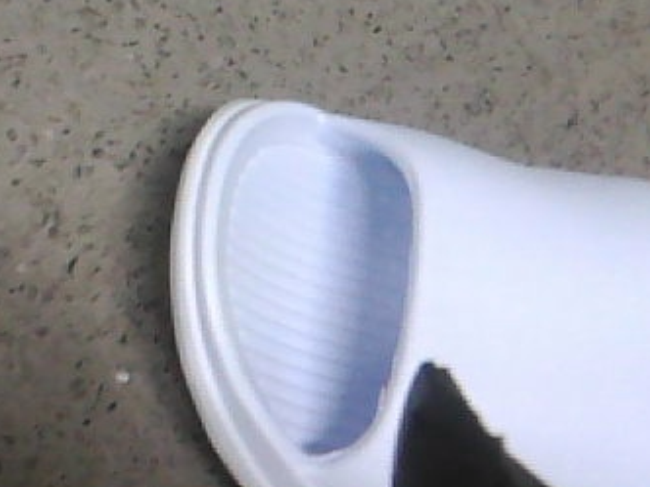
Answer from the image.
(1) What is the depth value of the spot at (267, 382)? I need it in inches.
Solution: 8.0
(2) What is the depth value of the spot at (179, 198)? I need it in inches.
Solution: 7.9
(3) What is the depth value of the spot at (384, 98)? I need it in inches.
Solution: 10.7
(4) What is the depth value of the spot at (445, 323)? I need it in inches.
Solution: 8.1
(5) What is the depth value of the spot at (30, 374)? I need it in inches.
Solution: 7.7
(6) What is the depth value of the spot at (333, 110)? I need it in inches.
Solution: 10.2
